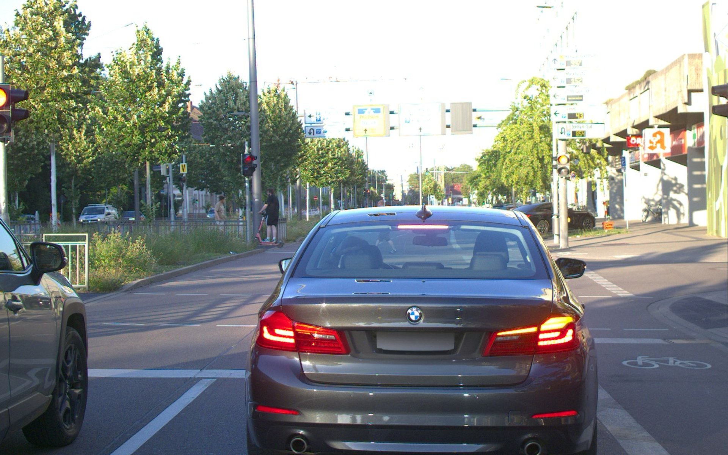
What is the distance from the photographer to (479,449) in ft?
19.8

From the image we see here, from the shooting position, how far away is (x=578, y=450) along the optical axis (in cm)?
607

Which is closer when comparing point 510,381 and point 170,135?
point 510,381

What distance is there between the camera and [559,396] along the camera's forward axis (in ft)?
19.9

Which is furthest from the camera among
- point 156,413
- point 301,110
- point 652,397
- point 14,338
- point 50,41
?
point 301,110

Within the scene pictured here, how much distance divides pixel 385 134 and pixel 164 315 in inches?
2369

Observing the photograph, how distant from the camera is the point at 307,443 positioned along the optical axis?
6.12 metres

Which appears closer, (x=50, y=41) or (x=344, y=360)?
(x=344, y=360)

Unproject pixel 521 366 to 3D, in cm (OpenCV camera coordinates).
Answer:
(75, 67, 608)

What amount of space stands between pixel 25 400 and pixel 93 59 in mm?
21649

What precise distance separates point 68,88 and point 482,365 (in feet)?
74.8

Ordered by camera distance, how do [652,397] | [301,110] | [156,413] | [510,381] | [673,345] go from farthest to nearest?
1. [301,110]
2. [673,345]
3. [652,397]
4. [156,413]
5. [510,381]

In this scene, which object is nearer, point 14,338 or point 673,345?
point 14,338

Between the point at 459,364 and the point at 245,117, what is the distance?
47.7 m

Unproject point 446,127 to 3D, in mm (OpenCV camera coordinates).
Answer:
(5018, -5598, 76358)

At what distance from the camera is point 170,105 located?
38.0 metres

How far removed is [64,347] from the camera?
7.51m

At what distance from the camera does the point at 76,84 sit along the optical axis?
90.2 ft

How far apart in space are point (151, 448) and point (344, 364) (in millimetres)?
2404

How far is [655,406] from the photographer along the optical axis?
9739mm

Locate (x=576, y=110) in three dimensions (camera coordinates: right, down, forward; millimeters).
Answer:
(7024, -3635, 42355)

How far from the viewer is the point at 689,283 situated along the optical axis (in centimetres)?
2339

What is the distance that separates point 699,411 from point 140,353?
574 centimetres
